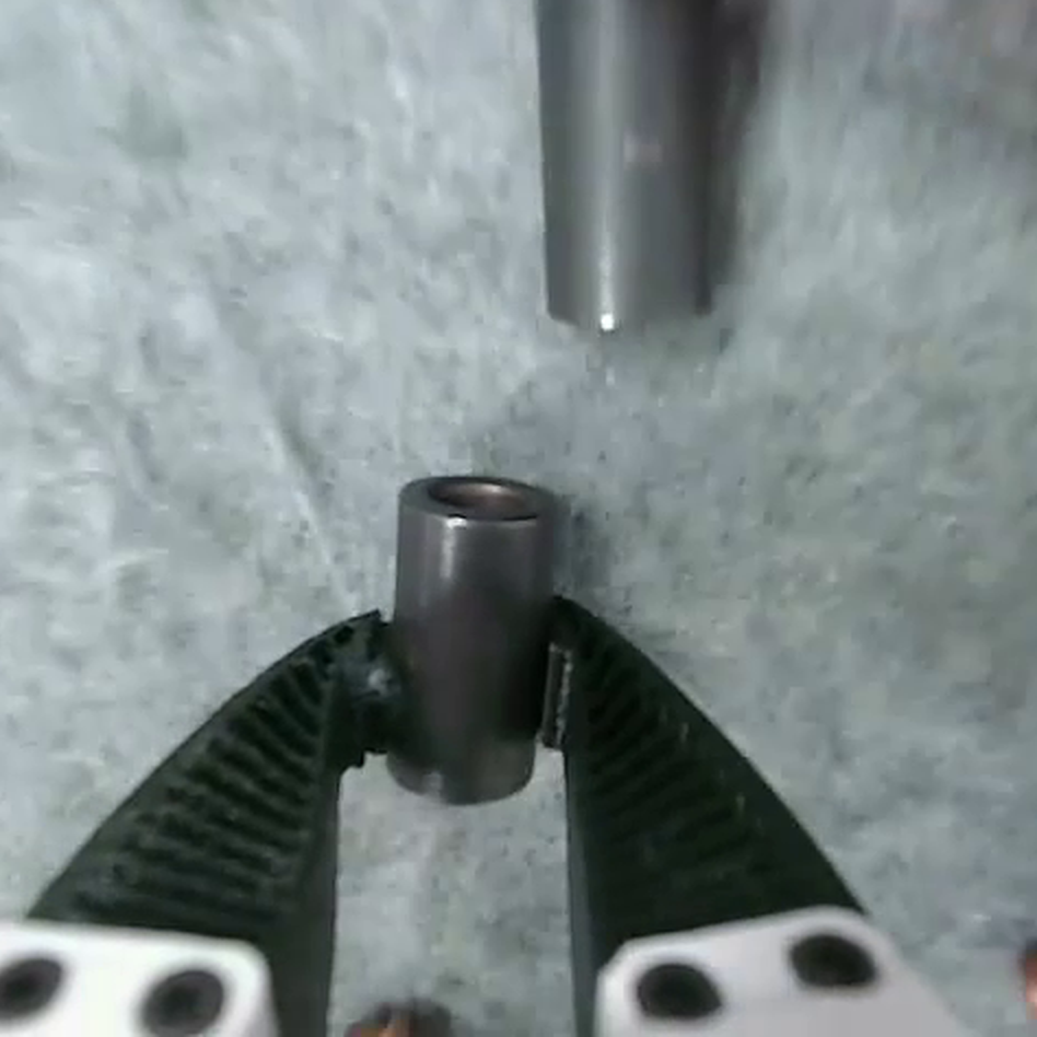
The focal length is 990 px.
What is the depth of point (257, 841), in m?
0.090
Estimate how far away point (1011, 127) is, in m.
0.109
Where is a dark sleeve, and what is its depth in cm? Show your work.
Location: (469, 633)
Opposite edges: (456, 804), (482, 479)
Span in the image = sqrt((482 - 456)^2 + (804 - 479)^2) = 326 px
Physical span: about 4.0 cm
Depth = focal length * physical span / span in the image = 990 * 4.0 / 326 = 12.1 cm
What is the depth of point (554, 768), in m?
0.143
